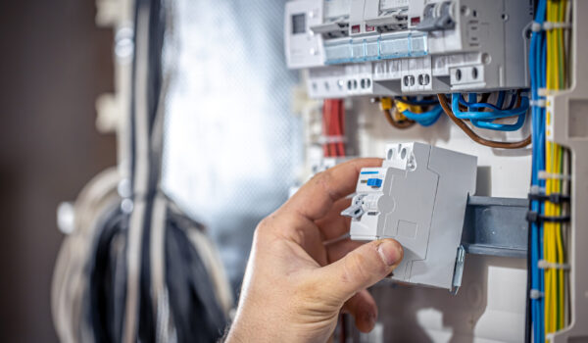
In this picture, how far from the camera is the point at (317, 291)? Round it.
25 in
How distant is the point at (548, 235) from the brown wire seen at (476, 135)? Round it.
4 in
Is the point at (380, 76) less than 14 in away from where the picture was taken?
no
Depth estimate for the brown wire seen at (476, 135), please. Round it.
26 in
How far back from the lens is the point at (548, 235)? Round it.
23 in
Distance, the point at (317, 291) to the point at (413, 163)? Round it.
4 in
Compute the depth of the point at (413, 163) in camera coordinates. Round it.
25 in
